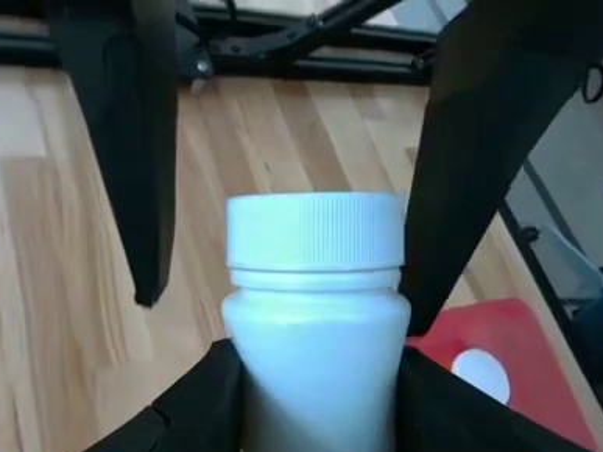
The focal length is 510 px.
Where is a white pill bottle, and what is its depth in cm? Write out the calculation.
Pixel: (313, 310)
Edges: (248, 376), (396, 376)
Apparent span = 396 - 248 = 148 px
Real span ~ 2.8 cm
Depth = focal length * real span / apparent span = 510 * 2.8 / 148 = 9.6 cm
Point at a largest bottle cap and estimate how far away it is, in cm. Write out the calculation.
Pixel: (296, 233)
Edges: (228, 232), (402, 232)
Apparent span = 402 - 228 = 174 px
Real span ~ 3.3 cm
Depth = focal length * real span / apparent span = 510 * 3.3 / 174 = 9.7 cm
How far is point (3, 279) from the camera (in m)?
0.33
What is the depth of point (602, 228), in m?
2.38
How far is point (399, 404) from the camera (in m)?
0.10
